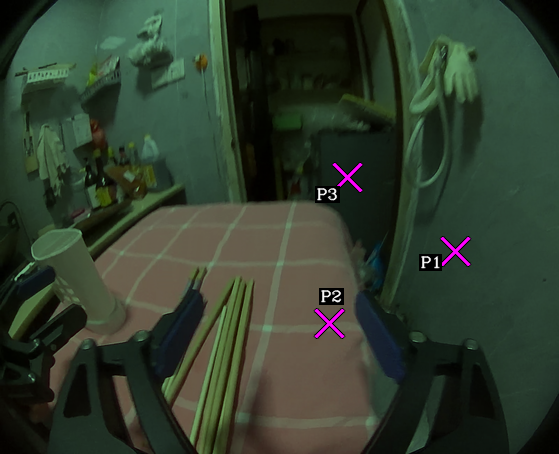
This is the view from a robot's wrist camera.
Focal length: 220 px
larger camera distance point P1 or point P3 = Point P3
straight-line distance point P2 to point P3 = 1033 millimetres
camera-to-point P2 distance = 211 millimetres
